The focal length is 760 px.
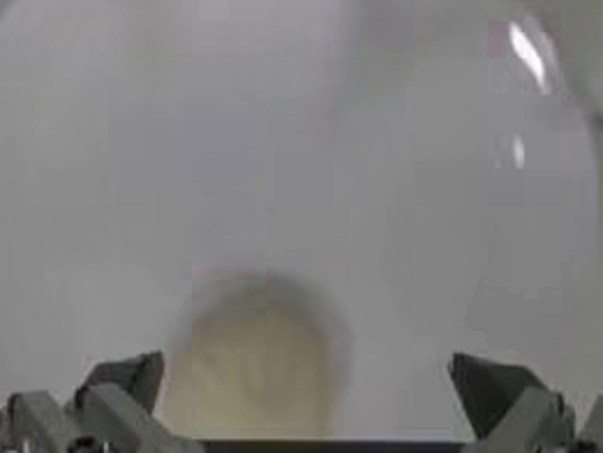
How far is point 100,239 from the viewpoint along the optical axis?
361 mm

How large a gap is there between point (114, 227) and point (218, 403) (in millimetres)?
100

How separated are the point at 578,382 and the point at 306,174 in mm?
184

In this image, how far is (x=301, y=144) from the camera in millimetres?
373

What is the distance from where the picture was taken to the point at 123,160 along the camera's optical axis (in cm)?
35.9

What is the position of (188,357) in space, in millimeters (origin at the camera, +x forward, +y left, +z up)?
(373, 56, -64)

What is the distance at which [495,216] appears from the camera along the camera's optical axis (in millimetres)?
391

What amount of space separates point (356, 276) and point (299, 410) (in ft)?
0.239

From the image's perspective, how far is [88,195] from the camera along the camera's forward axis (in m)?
0.358

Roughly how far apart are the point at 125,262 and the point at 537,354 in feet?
0.708

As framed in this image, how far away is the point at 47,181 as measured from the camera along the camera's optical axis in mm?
353

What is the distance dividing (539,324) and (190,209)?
0.622ft

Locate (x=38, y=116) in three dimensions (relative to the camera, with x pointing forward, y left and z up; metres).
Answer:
(0.348, 0.124, 0.052)

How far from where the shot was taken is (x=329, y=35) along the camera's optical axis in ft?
1.208

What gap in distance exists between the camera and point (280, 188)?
37.4cm

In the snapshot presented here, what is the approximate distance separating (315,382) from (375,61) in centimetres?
16.3

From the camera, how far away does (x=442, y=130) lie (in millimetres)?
383

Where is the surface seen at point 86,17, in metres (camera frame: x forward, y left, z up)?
(0.344, 0.100, 0.097)
